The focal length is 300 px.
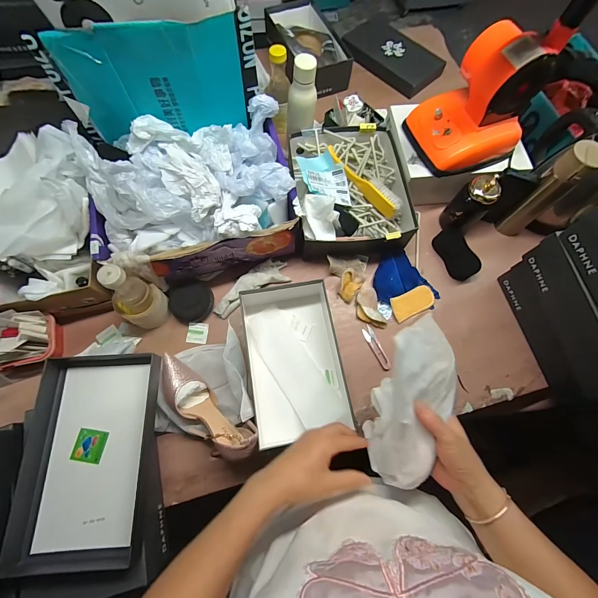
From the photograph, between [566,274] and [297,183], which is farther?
[297,183]

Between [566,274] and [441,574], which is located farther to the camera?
[566,274]

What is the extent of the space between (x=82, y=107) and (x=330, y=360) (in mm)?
704

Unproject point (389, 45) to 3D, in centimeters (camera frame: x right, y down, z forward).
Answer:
(27.7, -77.9, 92.8)

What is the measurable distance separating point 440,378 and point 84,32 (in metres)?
0.749

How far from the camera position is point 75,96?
1.845 ft

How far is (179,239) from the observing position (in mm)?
618

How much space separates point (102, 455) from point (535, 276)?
0.865 metres

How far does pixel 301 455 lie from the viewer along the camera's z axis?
360 millimetres

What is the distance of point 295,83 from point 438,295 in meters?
0.571

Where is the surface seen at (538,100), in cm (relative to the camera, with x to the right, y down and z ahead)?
(58.3, -48.3, 73.5)

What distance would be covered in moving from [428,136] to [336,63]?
1.404 ft

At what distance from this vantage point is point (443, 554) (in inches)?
10.29

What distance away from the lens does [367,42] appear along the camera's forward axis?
93.3 cm

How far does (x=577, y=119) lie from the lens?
646mm

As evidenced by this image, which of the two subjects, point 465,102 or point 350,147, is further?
point 350,147

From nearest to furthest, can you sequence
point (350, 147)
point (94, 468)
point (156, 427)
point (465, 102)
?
point (94, 468)
point (156, 427)
point (465, 102)
point (350, 147)

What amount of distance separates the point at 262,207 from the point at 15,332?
54.6cm

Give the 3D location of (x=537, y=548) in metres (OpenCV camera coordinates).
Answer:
(0.261, 0.273, 0.330)

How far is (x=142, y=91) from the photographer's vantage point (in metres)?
0.577

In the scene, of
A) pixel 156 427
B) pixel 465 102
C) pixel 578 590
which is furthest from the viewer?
pixel 465 102

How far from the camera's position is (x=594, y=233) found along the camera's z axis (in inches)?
19.19

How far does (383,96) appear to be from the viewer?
2.907 feet
